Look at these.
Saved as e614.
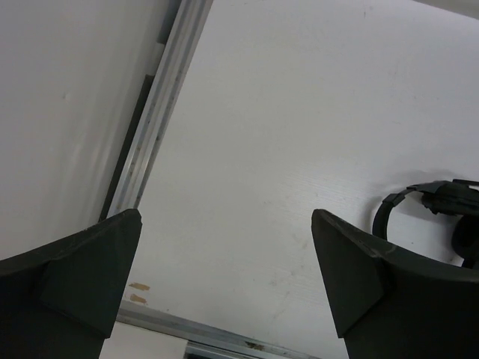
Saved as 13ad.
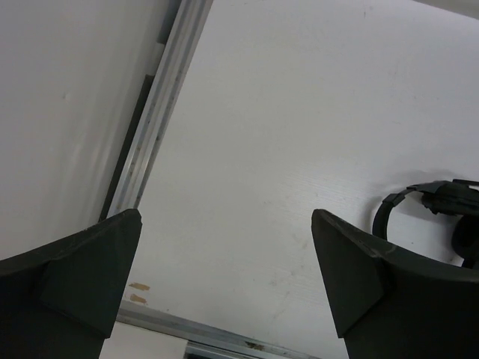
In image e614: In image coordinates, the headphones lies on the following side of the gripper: right.
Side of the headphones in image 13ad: right.
